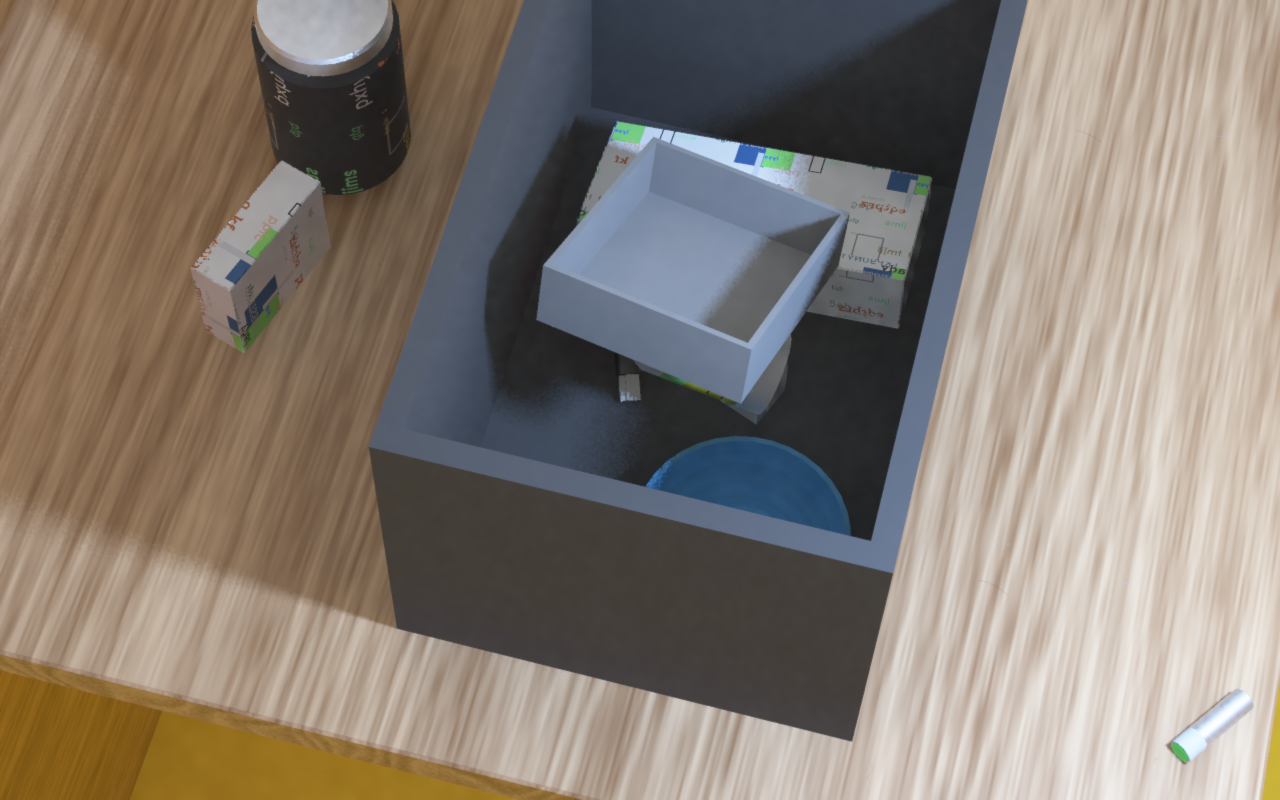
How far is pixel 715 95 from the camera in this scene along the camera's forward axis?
1.598 metres

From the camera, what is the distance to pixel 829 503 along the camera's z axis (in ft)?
4.870

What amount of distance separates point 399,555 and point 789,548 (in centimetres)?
23.4

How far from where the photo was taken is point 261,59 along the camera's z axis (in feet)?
4.971

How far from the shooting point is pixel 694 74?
1585 millimetres

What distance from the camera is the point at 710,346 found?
1.358 metres

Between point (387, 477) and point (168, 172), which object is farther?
point (168, 172)

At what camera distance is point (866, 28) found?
150.4cm

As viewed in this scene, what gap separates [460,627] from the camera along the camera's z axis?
1.451m

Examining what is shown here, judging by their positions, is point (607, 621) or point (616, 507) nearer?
point (616, 507)

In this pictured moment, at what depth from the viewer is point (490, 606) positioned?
1.415 meters

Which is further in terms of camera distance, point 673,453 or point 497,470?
point 673,453

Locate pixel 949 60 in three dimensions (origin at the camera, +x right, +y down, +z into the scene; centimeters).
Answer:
(17.6, -19.4, 151.0)

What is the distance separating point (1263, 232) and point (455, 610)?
0.555 meters

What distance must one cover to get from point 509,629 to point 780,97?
37.2 cm

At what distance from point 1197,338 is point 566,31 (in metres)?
0.419

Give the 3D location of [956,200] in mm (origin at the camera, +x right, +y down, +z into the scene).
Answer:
(162, -102, 1357)

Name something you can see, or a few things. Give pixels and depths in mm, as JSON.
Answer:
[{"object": "tray", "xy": [693, 268], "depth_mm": 1445}, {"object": "battery", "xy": [1212, 725], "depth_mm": 1442}]
